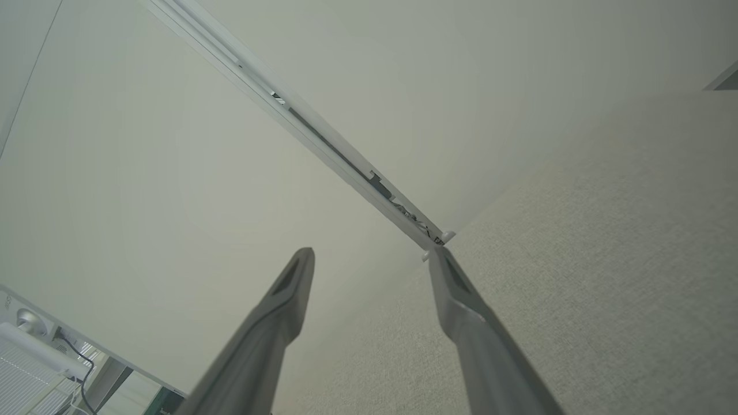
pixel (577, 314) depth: 21.3 cm.
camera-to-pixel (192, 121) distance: 67.0 cm.
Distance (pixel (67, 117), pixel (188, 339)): 69.2 cm.
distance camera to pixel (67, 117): 65.5 cm.
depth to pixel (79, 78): 62.5 cm.
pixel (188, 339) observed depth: 88.3 cm.
